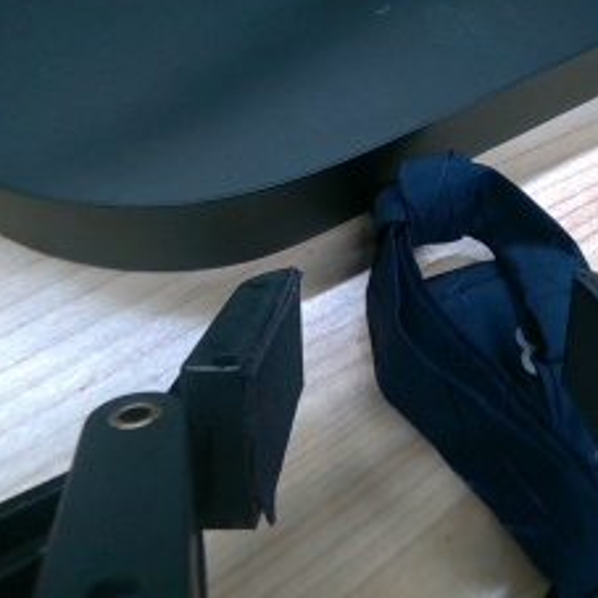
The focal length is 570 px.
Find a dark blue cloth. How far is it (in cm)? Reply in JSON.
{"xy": [533, 454], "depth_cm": 9.2}
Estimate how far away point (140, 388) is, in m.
0.124
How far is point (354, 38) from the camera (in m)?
0.171
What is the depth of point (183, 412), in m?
0.066
